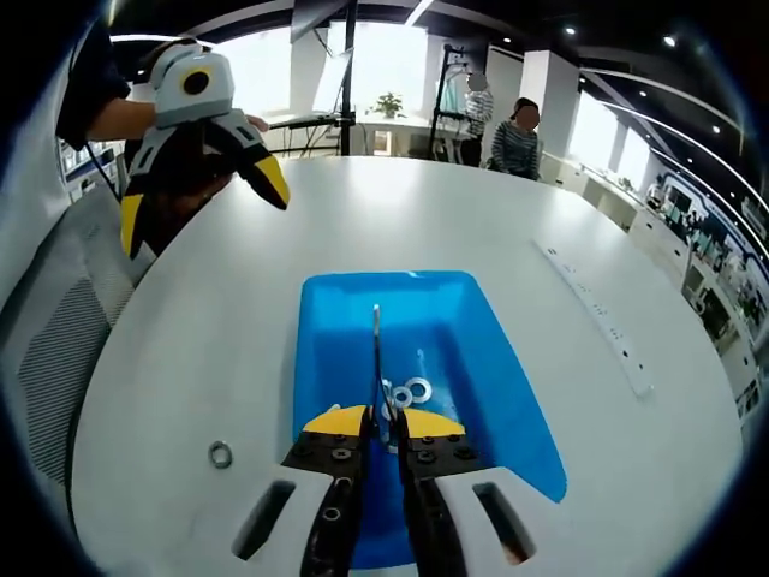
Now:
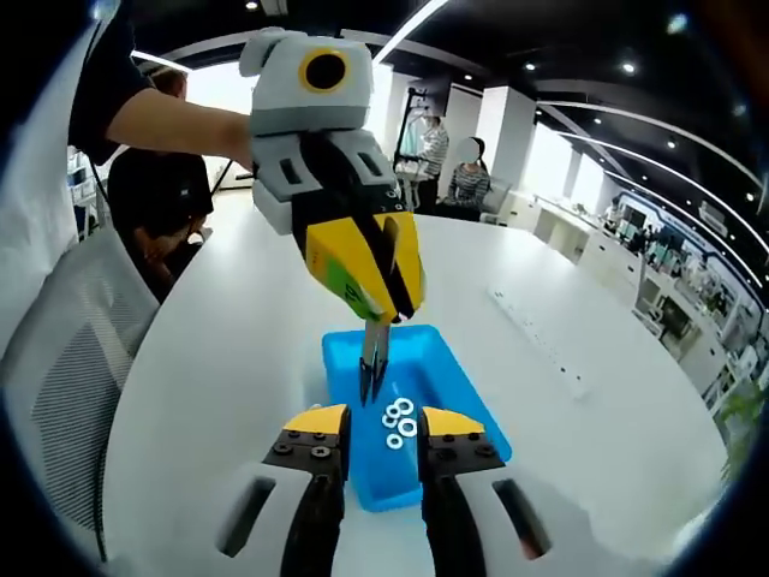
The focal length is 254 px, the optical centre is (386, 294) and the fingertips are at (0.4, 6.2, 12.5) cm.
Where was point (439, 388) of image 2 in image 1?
[468, 360]
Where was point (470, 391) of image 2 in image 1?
[512, 363]
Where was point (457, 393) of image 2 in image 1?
[493, 366]
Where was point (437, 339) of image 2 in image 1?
[474, 291]
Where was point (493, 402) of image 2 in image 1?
[540, 379]
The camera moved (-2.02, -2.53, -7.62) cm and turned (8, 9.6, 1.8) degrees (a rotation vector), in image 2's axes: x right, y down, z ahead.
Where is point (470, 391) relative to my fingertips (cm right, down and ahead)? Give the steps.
Same point in image 1: (512, 363)
Lens distortion: too large to triangulate
Depth by eye ≈ 20.8 cm
Right of the camera ≈ 7.5 cm
Down from the camera ≈ 8.7 cm
Offset = (right, down, depth) - fingertips = (7.5, 8.7, 20.8) - (0.4, 6.2, 12.5) = (7.1, 2.5, 8.3) cm
If I closed now, would that point be between the fingertips? no
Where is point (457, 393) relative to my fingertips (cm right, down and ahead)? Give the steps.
Same point in image 1: (493, 366)
Lens distortion: too large to triangulate
Depth by eye ≈ 22.4 cm
Right of the camera ≈ 6.8 cm
Down from the camera ≈ 9.5 cm
Offset = (right, down, depth) - fingertips = (6.8, 9.5, 22.4) - (0.4, 6.2, 12.5) = (6.4, 3.3, 9.9) cm
If I closed now, would that point be between the fingertips? no
